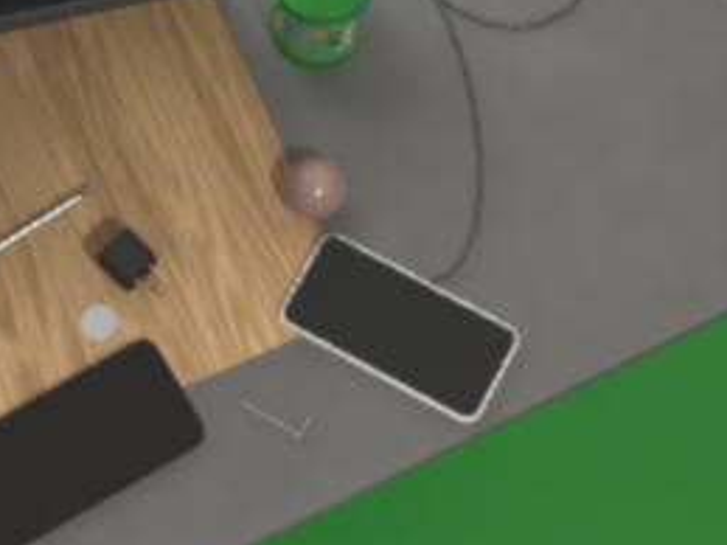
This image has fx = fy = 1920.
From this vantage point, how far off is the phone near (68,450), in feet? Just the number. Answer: 3.9
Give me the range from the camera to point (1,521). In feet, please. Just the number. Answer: 3.8
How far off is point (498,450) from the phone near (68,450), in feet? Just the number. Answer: 3.2
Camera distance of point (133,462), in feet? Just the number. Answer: 3.9
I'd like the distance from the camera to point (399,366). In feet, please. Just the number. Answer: 4.0
